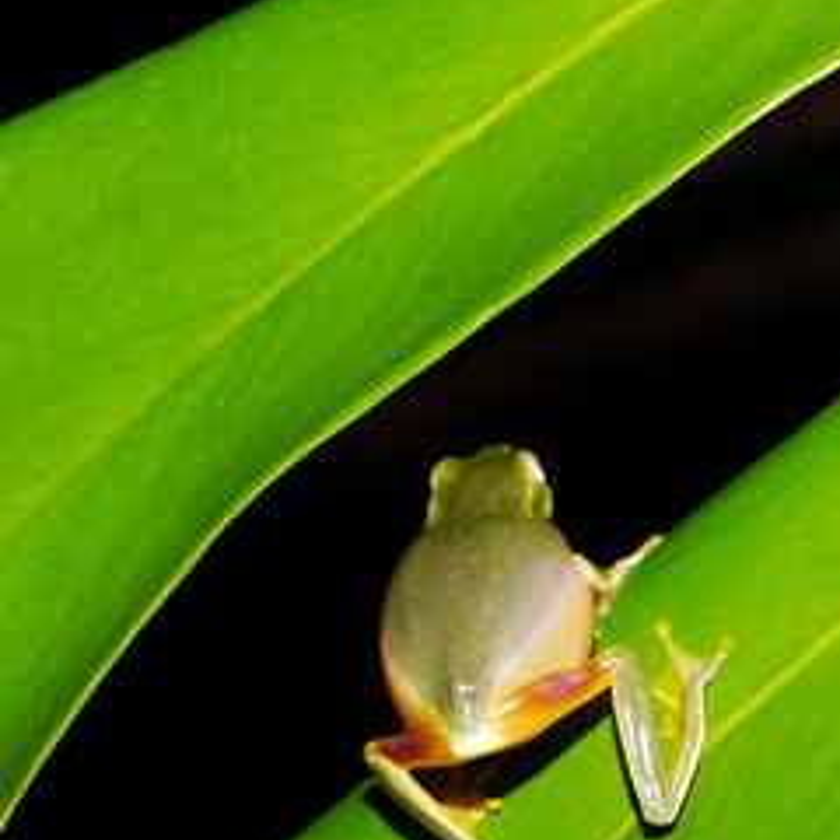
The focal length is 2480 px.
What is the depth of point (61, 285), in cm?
27.1
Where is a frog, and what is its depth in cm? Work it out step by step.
Location: (516, 649)
Edges: (432, 474), (649, 824)
Apparent size = sqrt((649 - 432)**2 + (824 - 474)**2) = 412 px
Physical size ~ 5.0 cm
Depth = focal length * physical size / apparent size = 2480 * 5.0 / 412 = 30.1 cm
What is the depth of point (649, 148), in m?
0.27
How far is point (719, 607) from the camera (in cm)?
28.2
